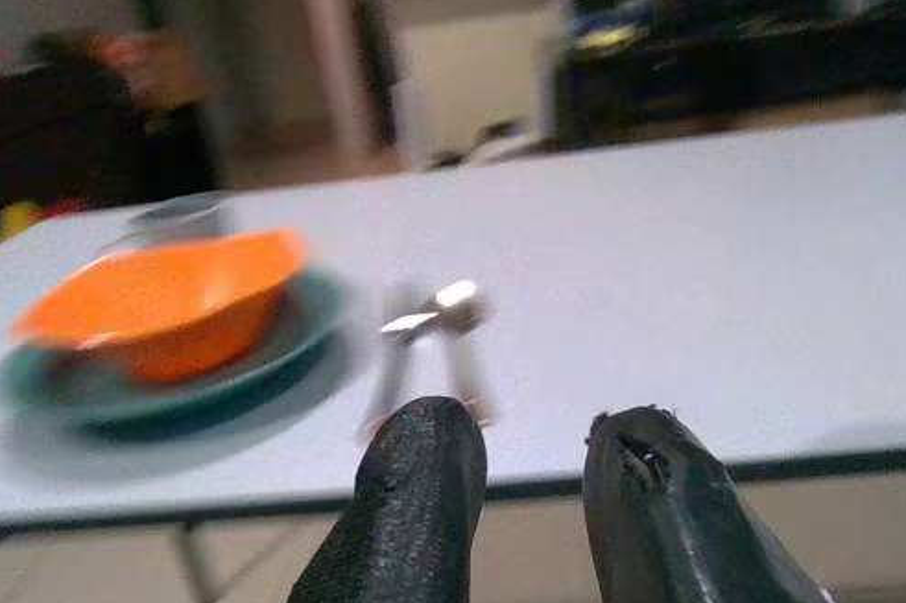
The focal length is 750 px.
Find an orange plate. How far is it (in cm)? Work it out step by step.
Position in the image: (198, 329)
Edge pixels: (18, 339), (277, 296)
Size in pixels = sqrt((277 - 18)^2 + (339 - 296)^2) = 263 px
Actual size: about 14.9 cm
Distance = focal length * actual size / size in pixels = 750 * 14.9 / 263 = 42.5 cm
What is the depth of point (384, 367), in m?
0.464
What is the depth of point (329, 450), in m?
0.392
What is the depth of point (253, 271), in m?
0.526
